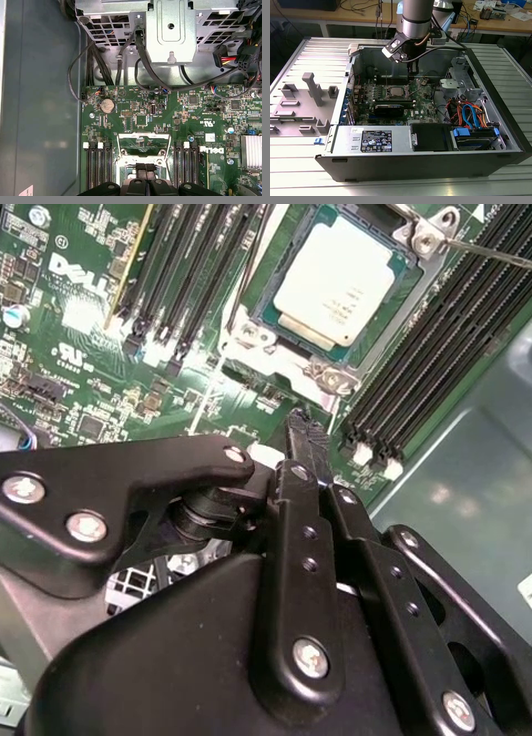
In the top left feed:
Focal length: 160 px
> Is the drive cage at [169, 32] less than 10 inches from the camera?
yep
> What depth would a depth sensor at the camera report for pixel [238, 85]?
~9.0 inches
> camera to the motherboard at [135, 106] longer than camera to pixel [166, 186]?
yep
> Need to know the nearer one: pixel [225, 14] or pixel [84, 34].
pixel [225, 14]
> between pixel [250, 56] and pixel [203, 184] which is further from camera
pixel [203, 184]
